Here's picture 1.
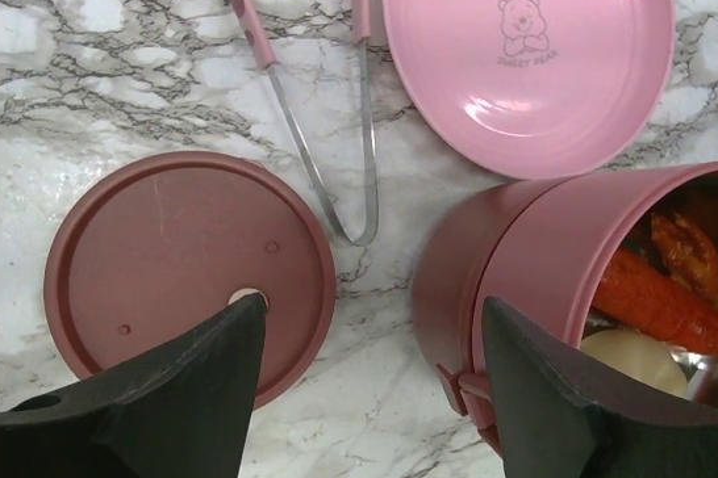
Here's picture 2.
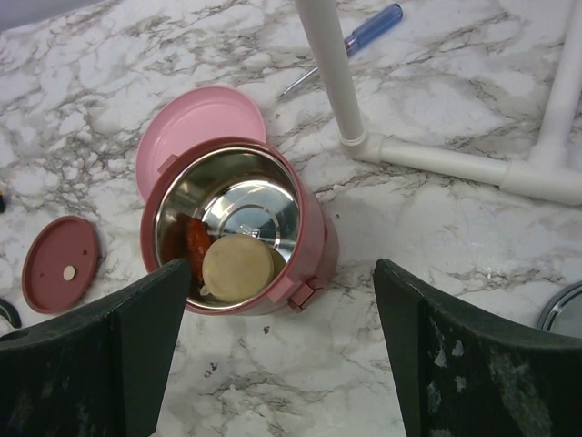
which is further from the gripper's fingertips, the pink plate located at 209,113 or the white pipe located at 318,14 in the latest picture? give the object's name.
The pink plate
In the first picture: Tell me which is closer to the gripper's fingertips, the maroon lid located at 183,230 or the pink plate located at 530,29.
The maroon lid
